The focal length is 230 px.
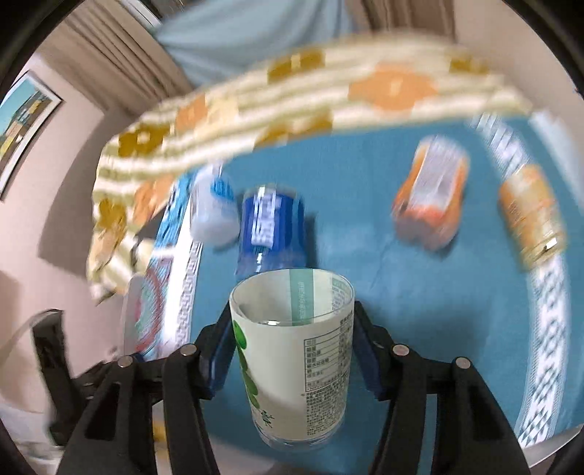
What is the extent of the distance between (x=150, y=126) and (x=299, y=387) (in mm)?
1401

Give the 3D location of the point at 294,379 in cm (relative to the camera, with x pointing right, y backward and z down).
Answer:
(0.0, -7.9, 5.2)

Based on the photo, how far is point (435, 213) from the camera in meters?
0.137

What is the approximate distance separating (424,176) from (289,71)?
0.884 m

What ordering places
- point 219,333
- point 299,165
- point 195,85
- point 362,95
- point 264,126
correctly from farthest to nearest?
point 195,85, point 264,126, point 362,95, point 299,165, point 219,333

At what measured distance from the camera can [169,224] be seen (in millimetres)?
351

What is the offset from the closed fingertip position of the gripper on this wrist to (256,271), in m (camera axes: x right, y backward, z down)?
(-0.031, -0.050, -0.019)

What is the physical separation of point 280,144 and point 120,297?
0.988 m

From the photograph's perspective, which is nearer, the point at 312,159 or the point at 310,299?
the point at 310,299

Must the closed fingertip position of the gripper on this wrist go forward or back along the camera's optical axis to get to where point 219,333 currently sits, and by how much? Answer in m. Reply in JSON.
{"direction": "back", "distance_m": 0.042}

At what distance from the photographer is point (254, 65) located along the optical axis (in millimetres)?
1064

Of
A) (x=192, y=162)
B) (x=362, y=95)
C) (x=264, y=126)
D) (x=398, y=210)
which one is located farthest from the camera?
(x=192, y=162)

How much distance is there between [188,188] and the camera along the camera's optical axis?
14.35 inches

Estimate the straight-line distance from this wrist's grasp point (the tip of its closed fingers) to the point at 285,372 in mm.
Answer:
52

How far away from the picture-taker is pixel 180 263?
0.306 metres

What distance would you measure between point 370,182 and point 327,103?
50.5 centimetres

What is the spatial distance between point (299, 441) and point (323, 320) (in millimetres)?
82

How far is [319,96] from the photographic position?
600mm

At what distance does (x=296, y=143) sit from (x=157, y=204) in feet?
2.335

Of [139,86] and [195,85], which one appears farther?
[195,85]

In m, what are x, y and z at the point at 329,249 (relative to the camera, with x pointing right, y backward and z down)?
(0.036, -0.222, 0.000)

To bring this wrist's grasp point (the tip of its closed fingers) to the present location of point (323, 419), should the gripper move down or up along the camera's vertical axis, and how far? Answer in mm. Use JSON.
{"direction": "down", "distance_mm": 50}

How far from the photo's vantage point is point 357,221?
0.723 feet

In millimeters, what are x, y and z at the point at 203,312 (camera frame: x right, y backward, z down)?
(-112, -258, 79)

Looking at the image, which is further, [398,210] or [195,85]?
[195,85]

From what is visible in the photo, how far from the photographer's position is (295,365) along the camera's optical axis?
0.078m

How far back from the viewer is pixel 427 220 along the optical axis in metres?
0.142
